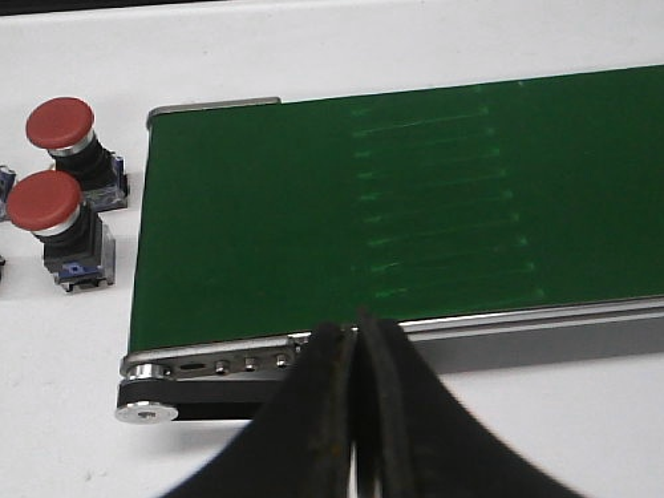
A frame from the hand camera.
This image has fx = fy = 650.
Suppose a toss meant for the red button at pixel (60, 124) hit the green conveyor belt at pixel (623, 183) instead. Did it go wide to the right or left of the target, as seen by the camera?
Right.
Suppose something hits the red button at pixel (60, 124) on the side opposite the green conveyor belt at pixel (623, 183). Does the red button at pixel (60, 124) move left or right in the image?
Right.
